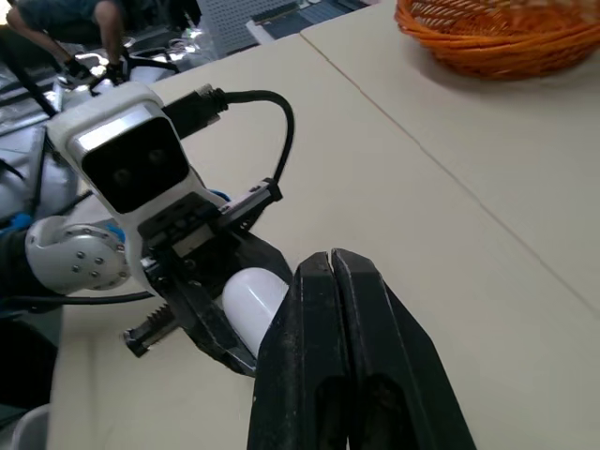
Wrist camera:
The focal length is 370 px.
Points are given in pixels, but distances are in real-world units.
- distance between the spot at x=477, y=18 and the spot at x=79, y=120: 55.4 centimeters
- the spot at x=135, y=339 camera distance: 18.2 centimeters
- nearer of the spot at x=96, y=141 and the spot at x=589, y=58: the spot at x=96, y=141
